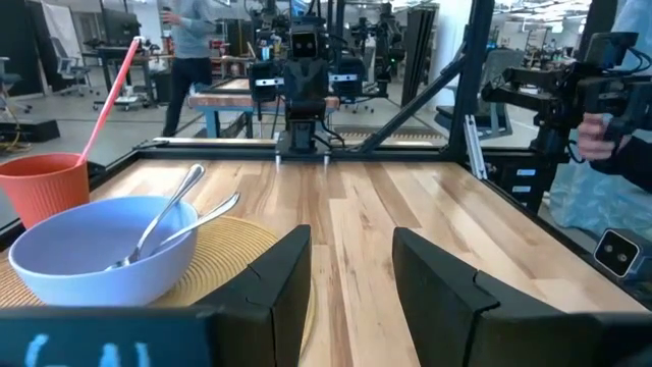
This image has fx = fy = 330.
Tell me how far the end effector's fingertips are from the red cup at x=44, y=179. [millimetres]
404mm
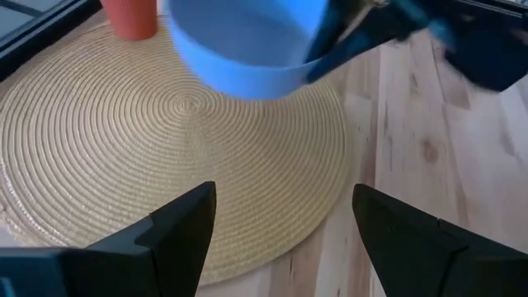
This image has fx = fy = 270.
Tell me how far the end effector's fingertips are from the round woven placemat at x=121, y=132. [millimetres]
229mm
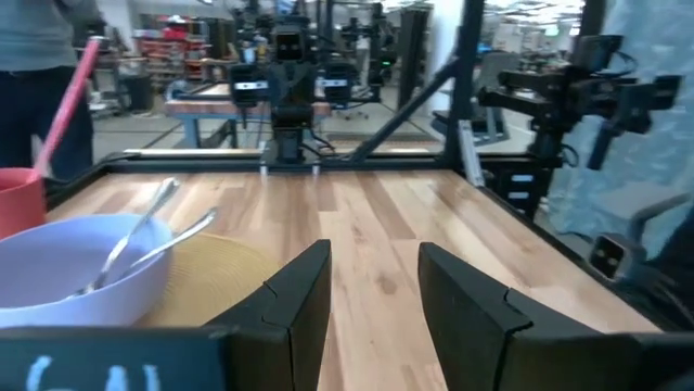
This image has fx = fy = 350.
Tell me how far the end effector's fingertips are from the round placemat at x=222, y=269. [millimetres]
350mm
